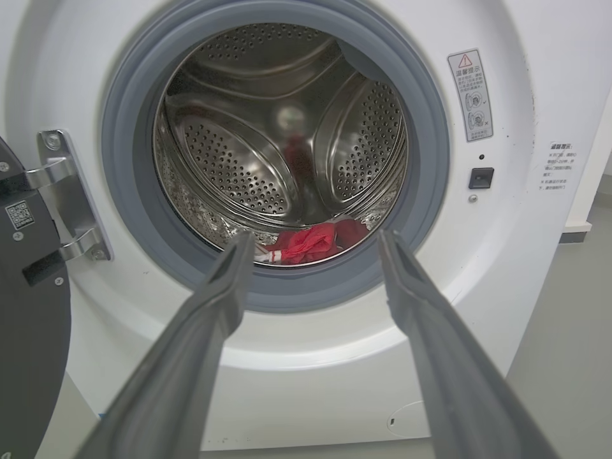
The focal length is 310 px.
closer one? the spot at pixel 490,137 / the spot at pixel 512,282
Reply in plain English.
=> The spot at pixel 490,137 is in front.
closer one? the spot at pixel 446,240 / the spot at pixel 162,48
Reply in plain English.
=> The spot at pixel 162,48 is in front.
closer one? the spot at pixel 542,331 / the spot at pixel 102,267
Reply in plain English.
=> The spot at pixel 102,267 is in front.
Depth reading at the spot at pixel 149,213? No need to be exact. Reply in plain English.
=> Its depth is about 34 centimeters.
